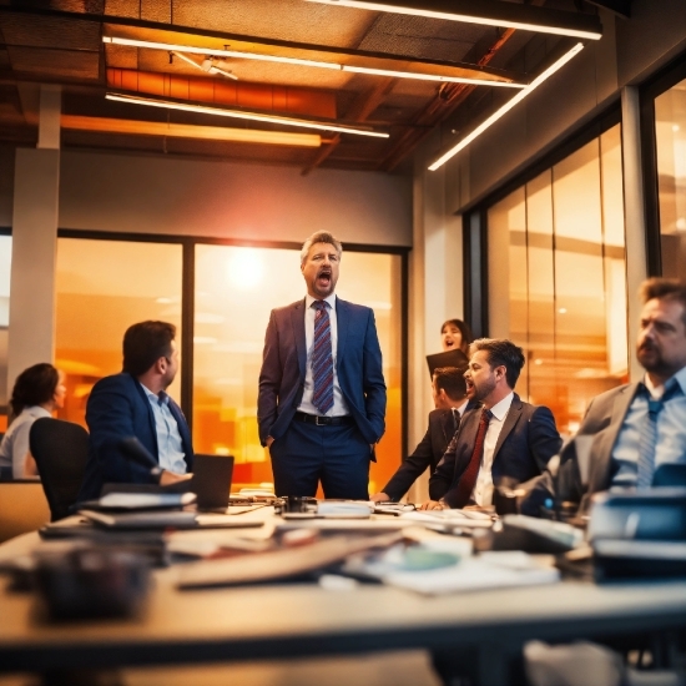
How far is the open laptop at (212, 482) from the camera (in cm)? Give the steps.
Opposite edges: (207, 454), (207, 509)
True size ≈ 16.3 cm
Size in pixels = 509 - 454 = 55 px
Focal length ≈ 890 px
Depth = focal length × true size / size in pixels = 890 × 16.3 / 55 = 263.8 cm
